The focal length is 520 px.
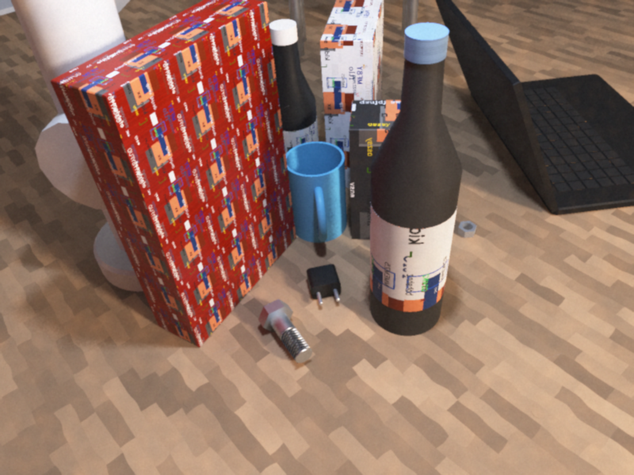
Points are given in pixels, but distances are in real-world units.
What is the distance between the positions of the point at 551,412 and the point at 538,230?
0.246m

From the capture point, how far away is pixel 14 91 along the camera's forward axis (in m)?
1.016

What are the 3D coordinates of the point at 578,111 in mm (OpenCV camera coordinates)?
(404, -196, 811)

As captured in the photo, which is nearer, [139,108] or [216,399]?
[139,108]

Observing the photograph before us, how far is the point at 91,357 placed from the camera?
0.547 m

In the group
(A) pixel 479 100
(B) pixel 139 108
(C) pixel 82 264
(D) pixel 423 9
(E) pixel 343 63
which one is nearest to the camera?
(B) pixel 139 108

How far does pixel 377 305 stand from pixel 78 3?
37.9 centimetres

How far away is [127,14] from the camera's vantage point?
4.217 ft

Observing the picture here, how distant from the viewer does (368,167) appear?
574mm

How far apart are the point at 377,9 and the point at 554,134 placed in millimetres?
326

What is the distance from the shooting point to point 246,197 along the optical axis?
534 millimetres

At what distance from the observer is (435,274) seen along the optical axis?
48.5cm

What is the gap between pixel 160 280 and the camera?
49.2 cm

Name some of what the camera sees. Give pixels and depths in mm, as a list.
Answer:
- box [350,66]: 604 mm
- mug [318,191]: 583 mm
- nut [468,231]: 634 mm
- bolt [284,329]: 526 mm

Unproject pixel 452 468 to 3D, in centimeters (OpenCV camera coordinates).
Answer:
(11.4, 19.4, 44.1)

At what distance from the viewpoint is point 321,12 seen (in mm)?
1214

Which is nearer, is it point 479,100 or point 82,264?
point 82,264

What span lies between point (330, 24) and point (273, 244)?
0.270m
